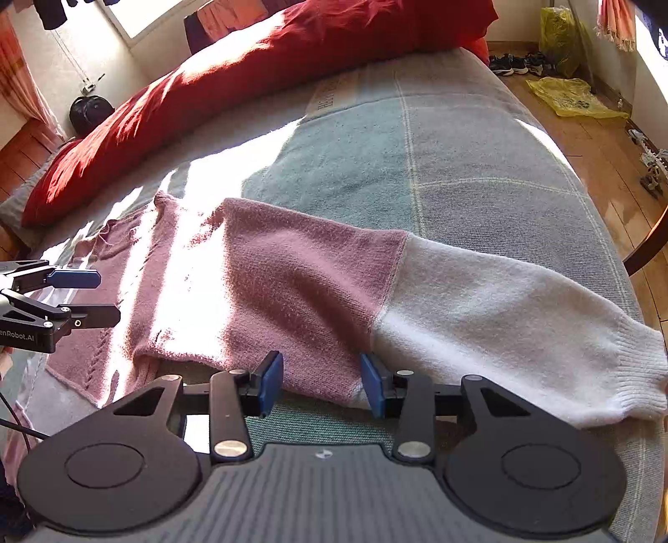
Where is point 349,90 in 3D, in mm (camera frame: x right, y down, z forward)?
(40, -295, 400)

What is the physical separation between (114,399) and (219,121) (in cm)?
52.8

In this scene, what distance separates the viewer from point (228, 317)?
0.221 meters

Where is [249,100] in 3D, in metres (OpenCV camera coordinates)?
(-0.145, -0.368, 0.523)

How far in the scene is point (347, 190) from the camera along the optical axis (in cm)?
26.3

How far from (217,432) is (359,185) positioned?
239mm

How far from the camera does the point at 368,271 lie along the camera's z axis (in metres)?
0.196

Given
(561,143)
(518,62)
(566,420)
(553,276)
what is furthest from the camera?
(518,62)

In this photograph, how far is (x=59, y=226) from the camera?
836mm

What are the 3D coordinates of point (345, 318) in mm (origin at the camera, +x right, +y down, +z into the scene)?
(13, 18, 183)

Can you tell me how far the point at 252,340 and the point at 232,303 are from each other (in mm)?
41

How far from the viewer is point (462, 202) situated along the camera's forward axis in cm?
21.2

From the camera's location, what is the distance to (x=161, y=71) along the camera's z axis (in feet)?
6.192

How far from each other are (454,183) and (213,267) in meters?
0.213

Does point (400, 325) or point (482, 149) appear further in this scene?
point (482, 149)

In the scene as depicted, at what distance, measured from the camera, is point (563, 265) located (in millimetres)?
166

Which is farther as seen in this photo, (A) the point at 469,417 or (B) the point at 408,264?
(B) the point at 408,264

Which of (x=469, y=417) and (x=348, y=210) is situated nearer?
(x=469, y=417)

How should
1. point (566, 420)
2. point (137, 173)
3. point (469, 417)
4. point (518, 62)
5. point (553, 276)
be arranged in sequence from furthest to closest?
point (518, 62) → point (137, 173) → point (553, 276) → point (566, 420) → point (469, 417)

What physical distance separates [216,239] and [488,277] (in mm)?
229

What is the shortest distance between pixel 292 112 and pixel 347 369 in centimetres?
40.7

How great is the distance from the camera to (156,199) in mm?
372

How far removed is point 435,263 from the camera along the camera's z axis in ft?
0.601
